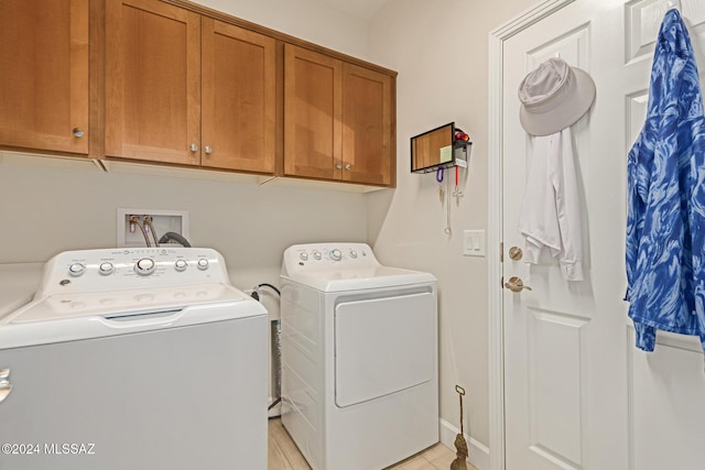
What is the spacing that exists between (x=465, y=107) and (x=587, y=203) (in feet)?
2.64

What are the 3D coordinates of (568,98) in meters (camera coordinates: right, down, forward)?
(0.84, -0.53, 1.26)

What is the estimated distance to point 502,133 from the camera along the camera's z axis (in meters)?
1.55

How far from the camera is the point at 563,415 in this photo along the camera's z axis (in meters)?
1.32

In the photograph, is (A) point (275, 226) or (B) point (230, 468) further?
(A) point (275, 226)

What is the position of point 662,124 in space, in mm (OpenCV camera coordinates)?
(909, -323, 949)

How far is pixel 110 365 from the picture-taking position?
93cm

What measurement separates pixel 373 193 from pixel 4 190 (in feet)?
6.61

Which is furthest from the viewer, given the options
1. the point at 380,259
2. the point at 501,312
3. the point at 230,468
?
the point at 380,259

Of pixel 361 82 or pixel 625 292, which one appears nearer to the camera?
pixel 625 292

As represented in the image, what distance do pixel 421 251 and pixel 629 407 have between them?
3.74 feet

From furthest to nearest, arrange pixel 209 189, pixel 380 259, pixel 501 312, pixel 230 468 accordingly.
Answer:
pixel 380 259, pixel 209 189, pixel 501 312, pixel 230 468

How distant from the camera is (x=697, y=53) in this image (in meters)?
0.97

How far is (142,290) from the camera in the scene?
1.37 metres

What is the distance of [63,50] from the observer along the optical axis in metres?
1.31

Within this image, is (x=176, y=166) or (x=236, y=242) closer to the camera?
(x=176, y=166)

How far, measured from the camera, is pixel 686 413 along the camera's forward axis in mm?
1001

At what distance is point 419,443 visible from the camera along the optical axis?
1738mm

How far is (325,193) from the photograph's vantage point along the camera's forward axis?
7.74 feet

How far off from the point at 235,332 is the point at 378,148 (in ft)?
5.02

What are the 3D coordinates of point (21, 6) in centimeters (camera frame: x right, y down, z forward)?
(-127, -88, 125)

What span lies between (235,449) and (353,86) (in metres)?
1.97

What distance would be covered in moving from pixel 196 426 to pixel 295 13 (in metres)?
2.45
